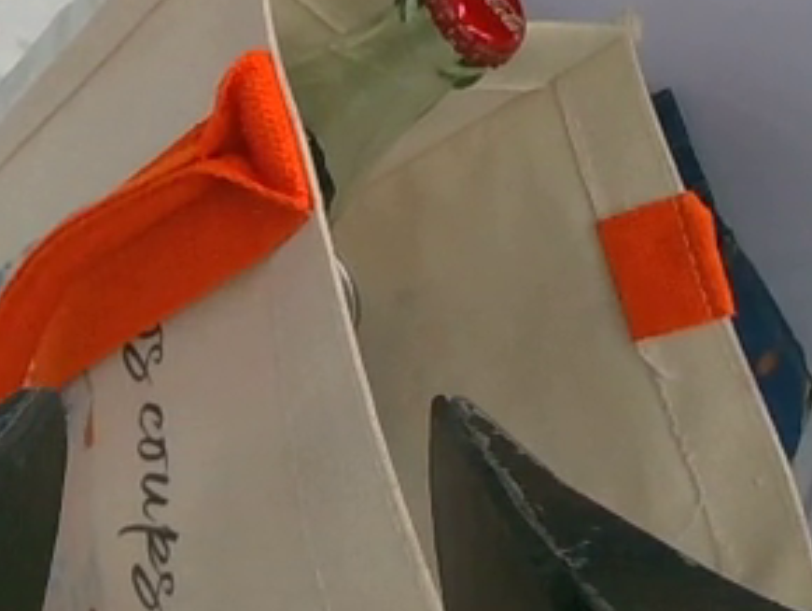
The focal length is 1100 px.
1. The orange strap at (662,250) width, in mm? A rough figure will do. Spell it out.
thirty-one millimetres
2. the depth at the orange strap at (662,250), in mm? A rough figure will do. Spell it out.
three hundred nineteen millimetres
